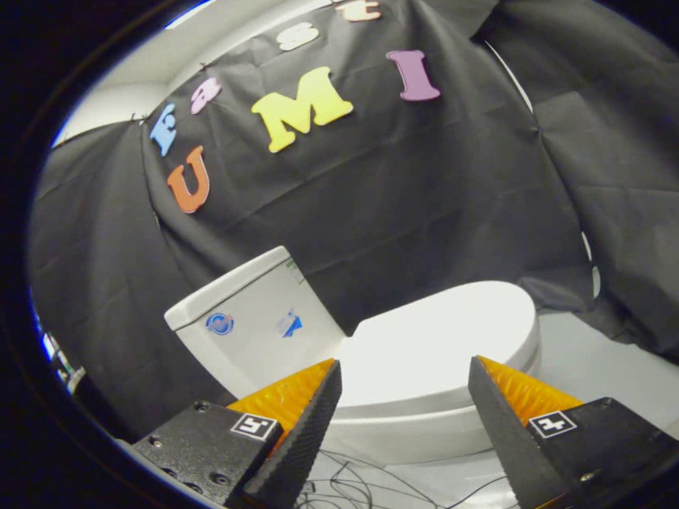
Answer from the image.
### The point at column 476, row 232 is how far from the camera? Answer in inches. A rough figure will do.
37 in

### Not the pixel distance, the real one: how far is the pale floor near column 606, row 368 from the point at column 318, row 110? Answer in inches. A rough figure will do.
59 in

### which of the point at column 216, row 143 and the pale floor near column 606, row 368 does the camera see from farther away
the point at column 216, row 143

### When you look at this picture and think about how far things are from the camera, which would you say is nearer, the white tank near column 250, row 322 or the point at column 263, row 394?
the point at column 263, row 394

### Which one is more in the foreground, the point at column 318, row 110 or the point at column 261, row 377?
the point at column 261, row 377

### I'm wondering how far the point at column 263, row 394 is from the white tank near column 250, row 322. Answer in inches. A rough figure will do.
15 in

